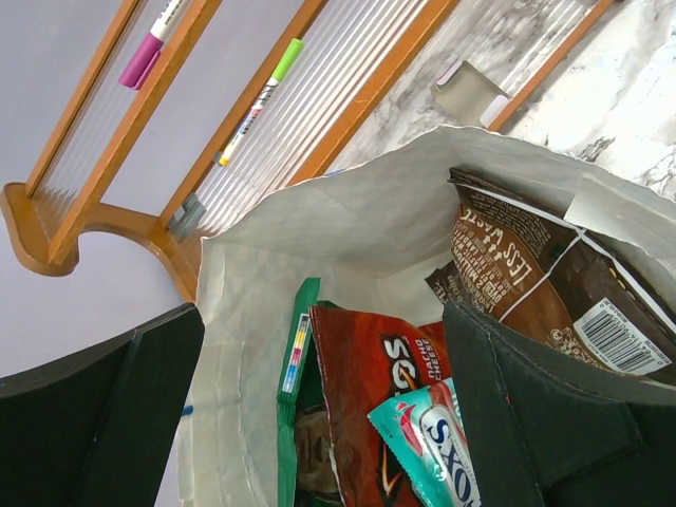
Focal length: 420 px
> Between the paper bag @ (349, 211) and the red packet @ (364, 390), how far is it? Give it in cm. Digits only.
12.5
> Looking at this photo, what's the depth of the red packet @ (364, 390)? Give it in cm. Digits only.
29.0
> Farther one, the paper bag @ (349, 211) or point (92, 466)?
paper bag @ (349, 211)
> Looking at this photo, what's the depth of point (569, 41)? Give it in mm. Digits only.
391
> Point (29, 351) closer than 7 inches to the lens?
no
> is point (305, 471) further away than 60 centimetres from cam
no
